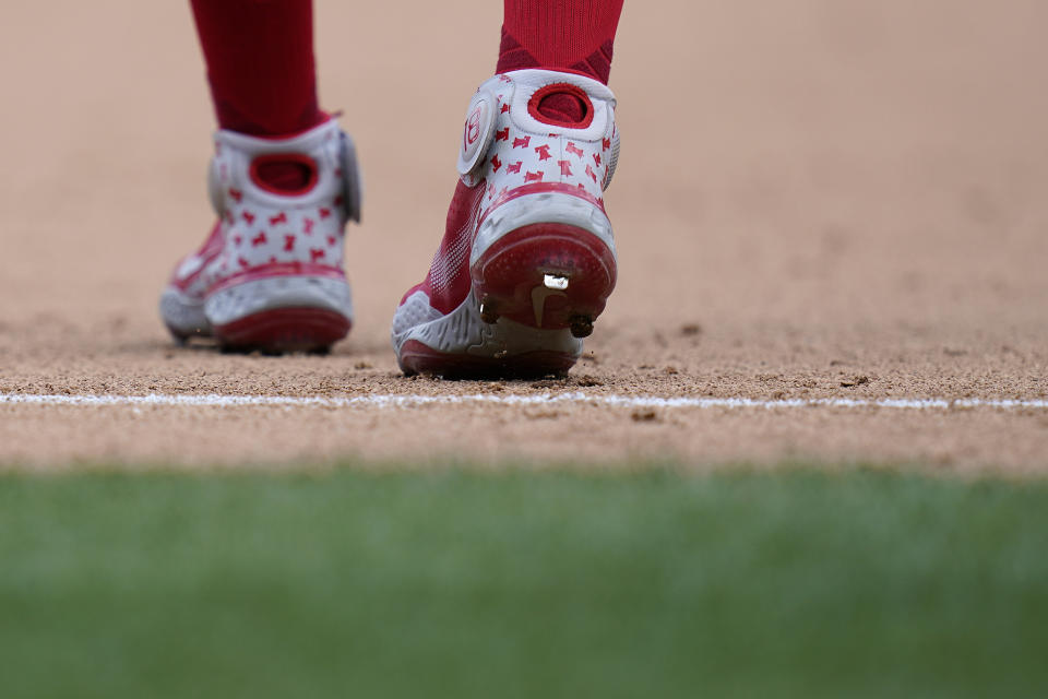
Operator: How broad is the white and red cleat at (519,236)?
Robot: About 10.2 cm across.
